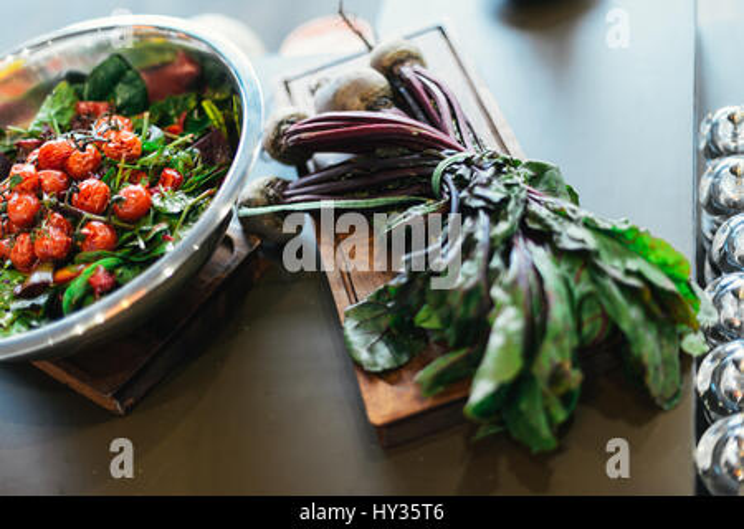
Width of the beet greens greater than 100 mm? yes
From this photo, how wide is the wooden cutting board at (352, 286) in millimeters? 193 mm
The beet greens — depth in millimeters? 768 mm
